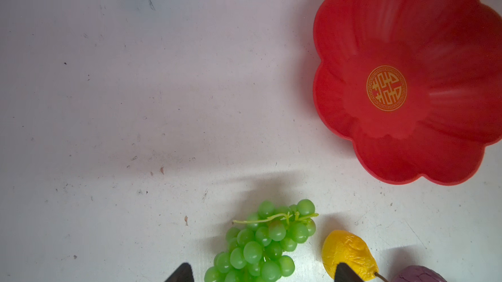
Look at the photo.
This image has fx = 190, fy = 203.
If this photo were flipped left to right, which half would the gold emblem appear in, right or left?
Left
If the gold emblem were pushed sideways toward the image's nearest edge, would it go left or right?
Right
